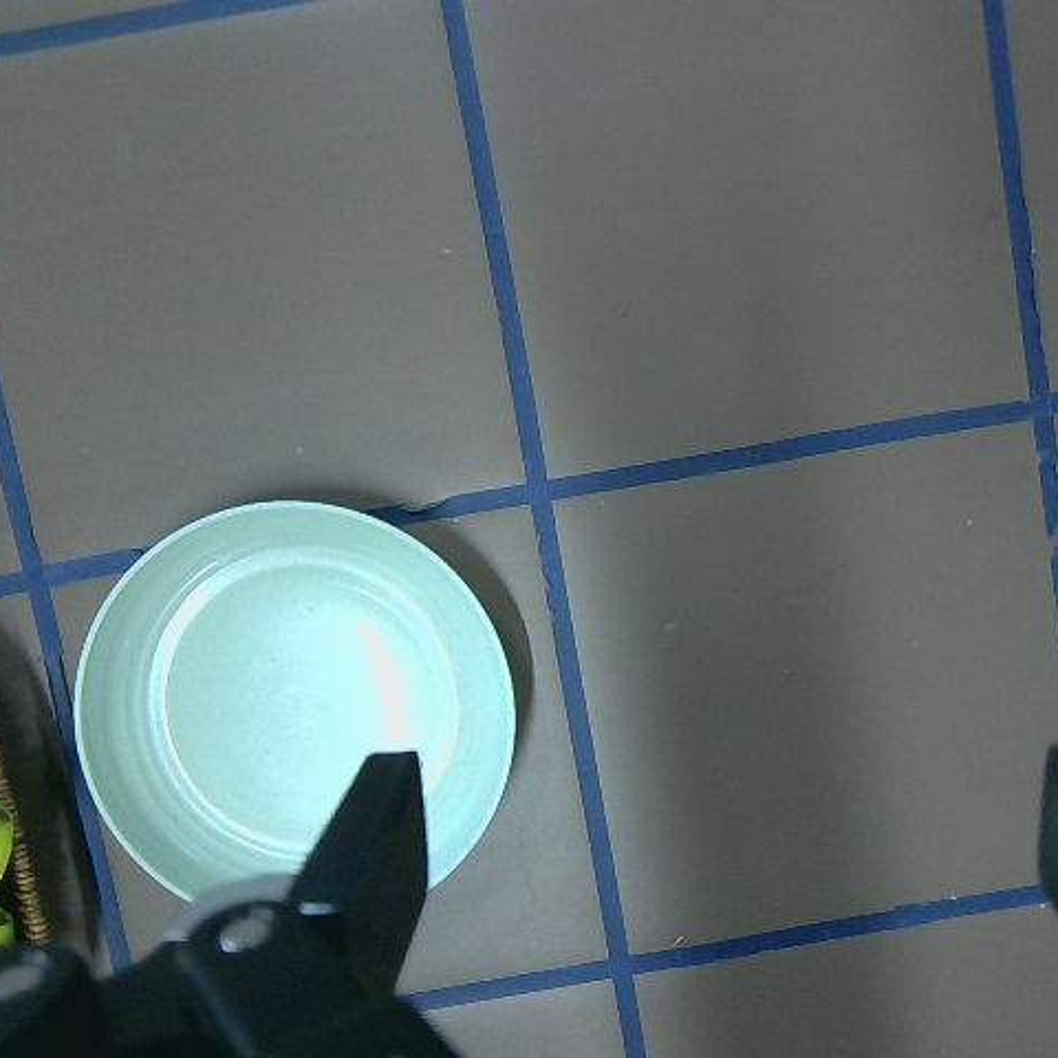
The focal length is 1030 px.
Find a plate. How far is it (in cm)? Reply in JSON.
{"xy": [283, 640], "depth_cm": 46.2}
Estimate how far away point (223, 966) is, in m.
0.09
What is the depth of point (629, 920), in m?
0.49
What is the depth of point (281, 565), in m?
0.46
